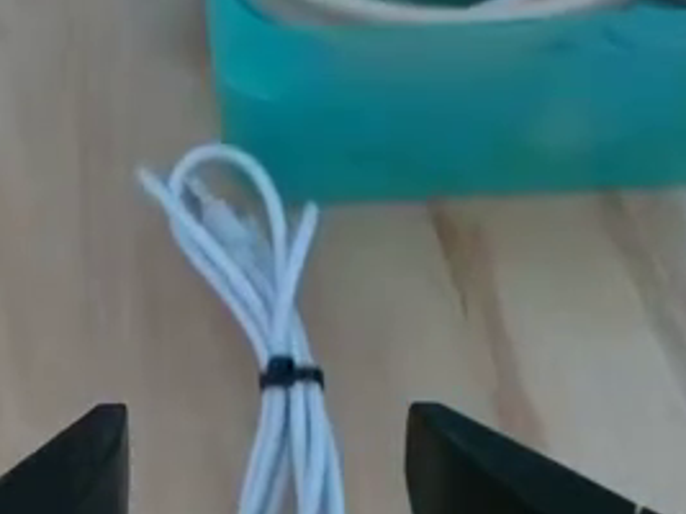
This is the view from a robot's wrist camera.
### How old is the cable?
Can't tell from the photo

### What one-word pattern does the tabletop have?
Woodgrain

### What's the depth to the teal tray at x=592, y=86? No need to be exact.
22 centimeters

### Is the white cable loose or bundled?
Bundled with a tie

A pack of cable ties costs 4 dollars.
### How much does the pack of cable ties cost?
The pack of cable ties costs 4 dollars.

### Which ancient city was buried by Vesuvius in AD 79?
Pompeii

